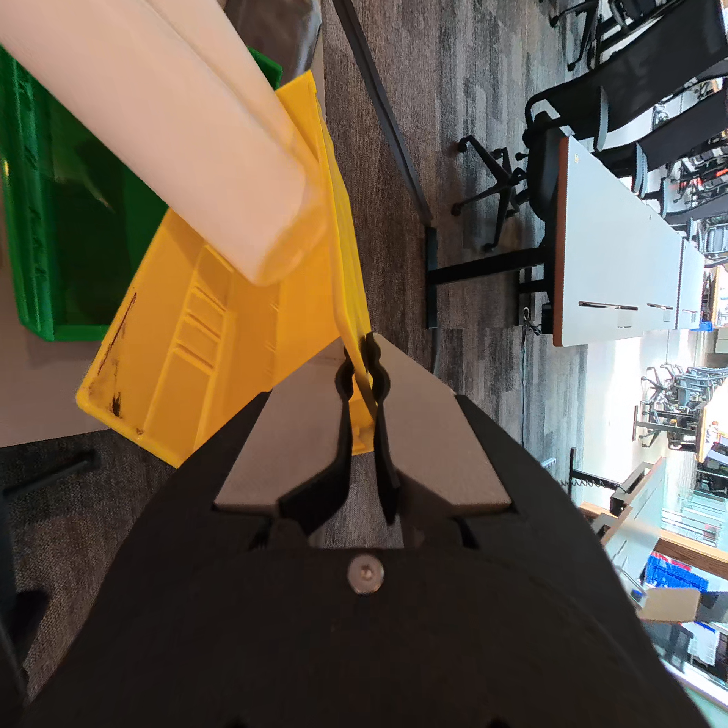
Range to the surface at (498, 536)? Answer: Roughly 2.3 in from the viewpoint.
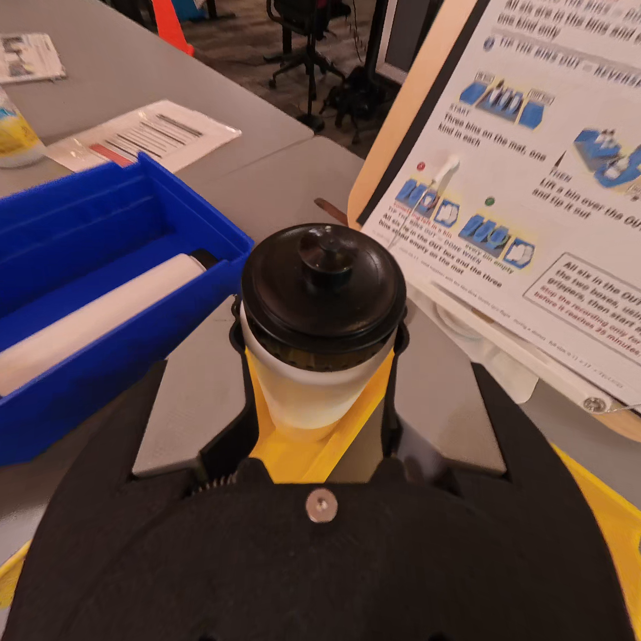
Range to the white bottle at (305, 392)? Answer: Roughly 4.6 in from the viewpoint.
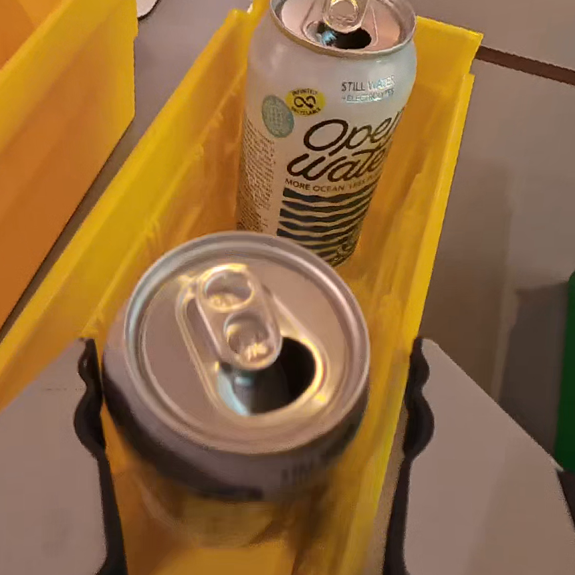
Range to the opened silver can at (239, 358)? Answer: Roughly 4.2 in from the viewpoint.
